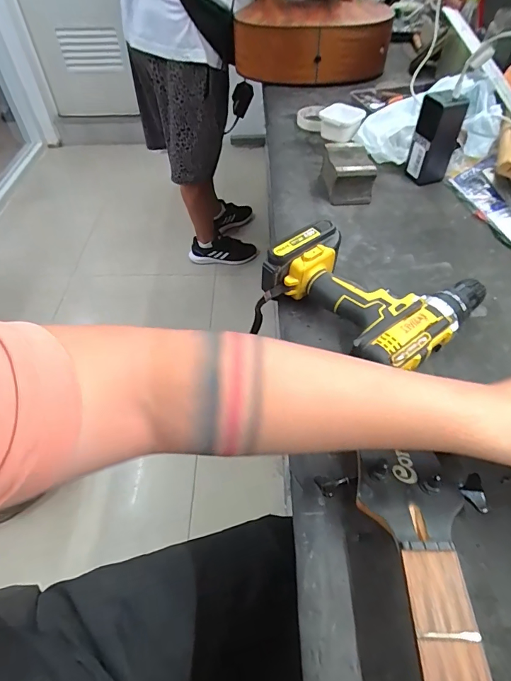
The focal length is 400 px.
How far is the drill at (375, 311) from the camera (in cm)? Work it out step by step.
Endpoints: (266, 257), (455, 333)
Actual size: about 24.0 cm
Apparent size = sqrt((455 - 266)^2 + (333 - 257)^2) = 204 px
Depth = focal length * actual size / apparent size = 400 * 24.0 / 204 = 47.1 cm
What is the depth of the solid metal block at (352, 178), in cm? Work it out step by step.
Endpoints: (350, 142), (350, 205)
Actual size: about 10.2 cm
Apparent size = 205 - 142 = 63 px
Depth = focal length * actual size / apparent size = 400 * 10.2 / 63 = 64.8 cm
